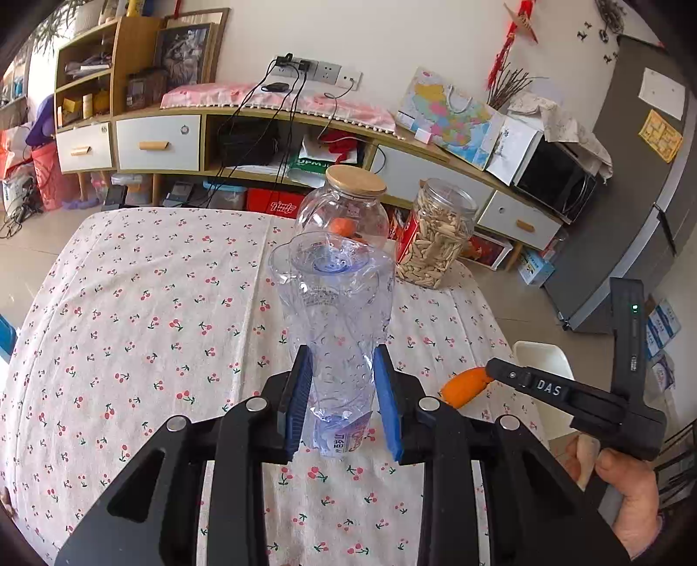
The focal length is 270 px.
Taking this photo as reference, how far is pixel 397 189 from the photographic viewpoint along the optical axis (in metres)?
0.861

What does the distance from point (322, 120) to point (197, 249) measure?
1.907 ft

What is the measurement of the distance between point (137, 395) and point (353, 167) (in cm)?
39.8

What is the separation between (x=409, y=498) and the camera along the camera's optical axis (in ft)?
0.648

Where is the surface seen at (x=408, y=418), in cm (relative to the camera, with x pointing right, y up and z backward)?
(2.0, -4.0, -7.4)

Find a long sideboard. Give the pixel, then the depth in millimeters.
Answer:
[270, 130], 751 millimeters

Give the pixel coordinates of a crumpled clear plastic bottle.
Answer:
(335, 322)

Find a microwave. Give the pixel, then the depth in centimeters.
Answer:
(553, 178), 74.4 centimeters

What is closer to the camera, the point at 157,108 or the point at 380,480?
the point at 380,480

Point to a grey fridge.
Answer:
(631,196)

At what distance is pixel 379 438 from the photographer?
0.784 feet

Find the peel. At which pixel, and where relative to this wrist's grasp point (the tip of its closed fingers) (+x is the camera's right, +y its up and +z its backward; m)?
(464, 387), offset (0.118, -0.061, -0.099)

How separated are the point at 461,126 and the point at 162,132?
1.090m

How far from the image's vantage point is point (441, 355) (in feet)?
1.092

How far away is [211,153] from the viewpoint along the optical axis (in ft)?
2.427

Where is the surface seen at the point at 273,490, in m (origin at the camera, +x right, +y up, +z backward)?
(-0.060, -0.177, -0.179)

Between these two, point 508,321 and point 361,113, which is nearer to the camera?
point 361,113

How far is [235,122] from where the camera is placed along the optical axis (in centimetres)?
71.0

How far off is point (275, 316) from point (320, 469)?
0.586 ft

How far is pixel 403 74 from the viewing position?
0.775 m

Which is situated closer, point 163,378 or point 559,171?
point 163,378

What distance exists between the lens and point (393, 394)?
8.6 cm
